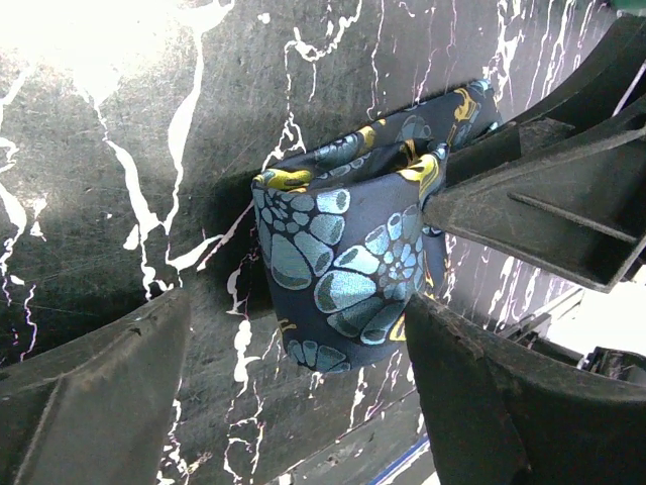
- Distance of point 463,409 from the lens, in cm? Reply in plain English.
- The range from the camera to point 463,409 is 9.7 centimeters.
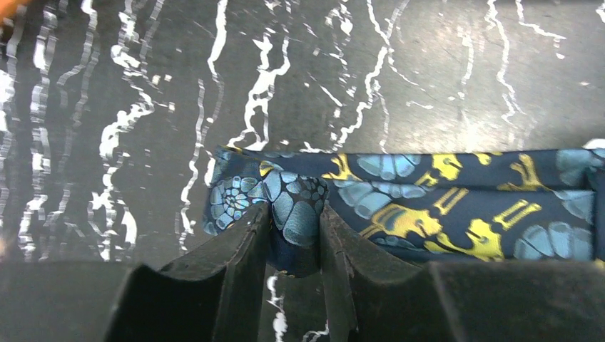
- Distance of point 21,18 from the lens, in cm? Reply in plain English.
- The range from the camera to point 21,18 is 30.0 centimeters.
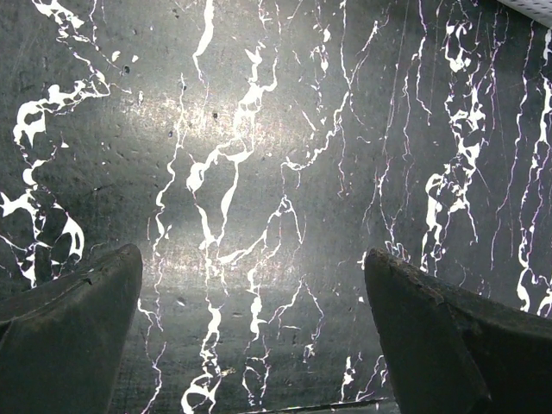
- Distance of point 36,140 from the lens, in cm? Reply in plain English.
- The range from the camera to point 36,140 is 21.9 centimeters.
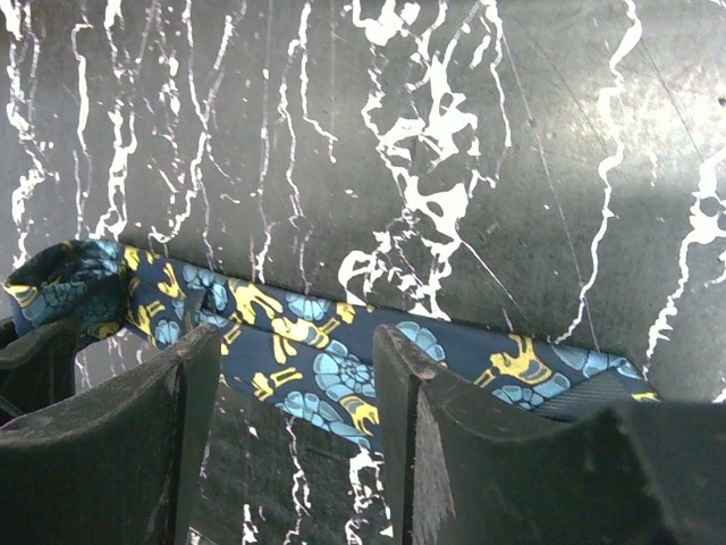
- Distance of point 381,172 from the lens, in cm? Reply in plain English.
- The range from the camera to point 381,172 is 22.5 centimeters.
